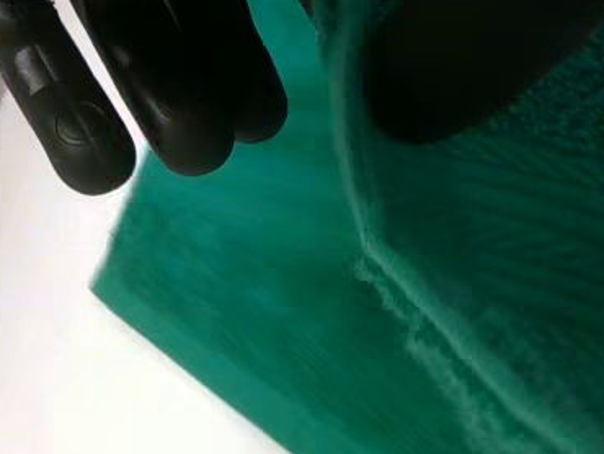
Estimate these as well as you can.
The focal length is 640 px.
the point at <97, 410> depth (from camera) = 348 mm.
straight-line distance the point at <115, 296> to the point at <97, 410> = 62 mm.
the point at <180, 206> to the point at <57, 286> straight line = 141 mm.
larger camera distance the point at <134, 413> or the point at <57, 286> = The point at <57, 286>.
